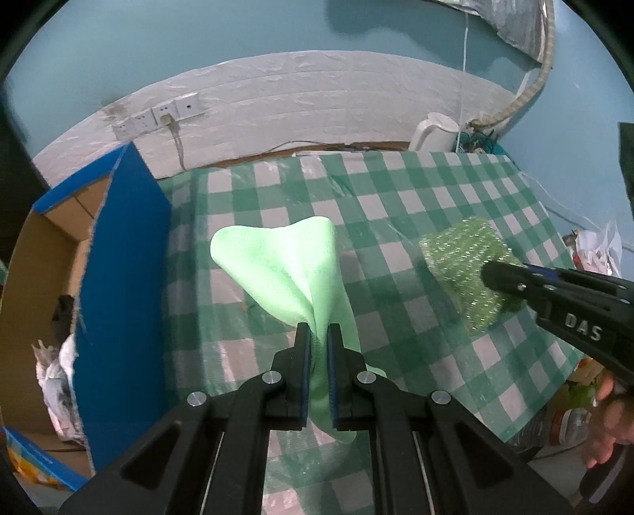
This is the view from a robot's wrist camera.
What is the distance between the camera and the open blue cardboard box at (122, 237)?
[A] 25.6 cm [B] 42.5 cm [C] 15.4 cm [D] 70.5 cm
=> [C] 15.4 cm
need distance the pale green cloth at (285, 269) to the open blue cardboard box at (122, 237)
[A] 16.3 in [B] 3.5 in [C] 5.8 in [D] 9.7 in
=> [C] 5.8 in
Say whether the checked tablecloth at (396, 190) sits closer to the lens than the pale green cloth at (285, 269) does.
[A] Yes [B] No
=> [B] No
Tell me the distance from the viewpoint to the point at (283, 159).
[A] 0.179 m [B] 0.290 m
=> [B] 0.290 m
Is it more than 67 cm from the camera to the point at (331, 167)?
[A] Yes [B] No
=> [B] No
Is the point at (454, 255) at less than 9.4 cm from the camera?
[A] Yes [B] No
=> [B] No
